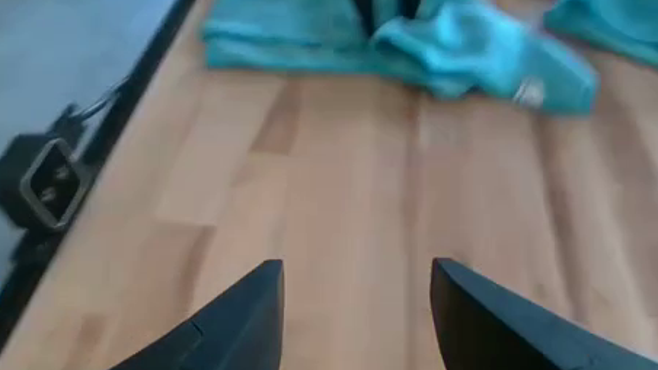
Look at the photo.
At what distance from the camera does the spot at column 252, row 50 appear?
About 43.0 centimeters.
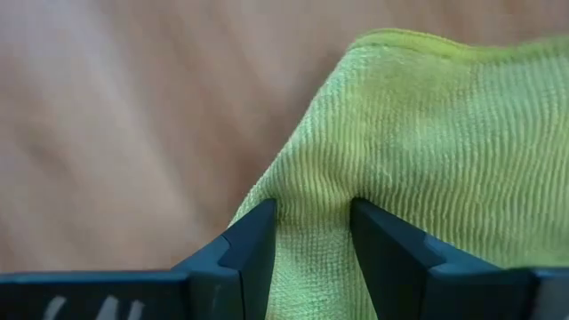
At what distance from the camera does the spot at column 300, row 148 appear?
About 9.8 centimeters.
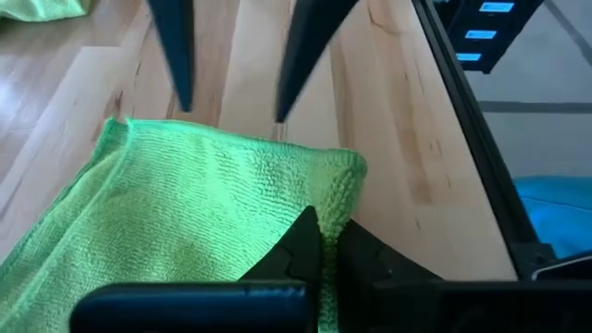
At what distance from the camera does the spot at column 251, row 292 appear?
About 3.4 centimeters.
